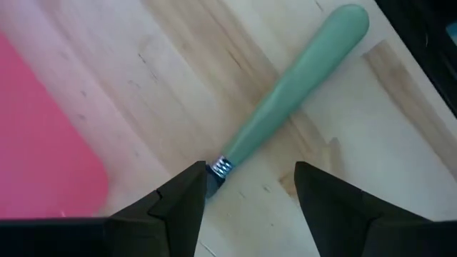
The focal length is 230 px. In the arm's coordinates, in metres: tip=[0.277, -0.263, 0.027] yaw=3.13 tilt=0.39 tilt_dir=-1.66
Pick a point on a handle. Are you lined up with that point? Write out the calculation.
Handle: at (343, 29)
Where the gripper would land: (250, 168)
Error right in the image ≈ 0.040 m
Error up in the image ≈ 0.063 m
Image right, in the arm's axes = (cos(yaw), sin(yaw)) = (cos(3.13), sin(3.13)) = (-1.000, 0.012)
Image up, in the arm's axes = (-sin(yaw), cos(yaw)) = (-0.012, -1.000)
Move = error right * image right + error up * image up = 0.040 * (-1.000, 0.012) + 0.063 * (-0.012, -1.000) = (-0.041, -0.063) m
Target = tip + move = (0.277, -0.263) + (-0.041, -0.063) = (0.236, -0.326) m
Distance to move = sqrt((-0.041)^2 + (-0.063)^2) = 0.075 m
Lined up (within 0.02 m)? 0.075 >= 0.02, so no
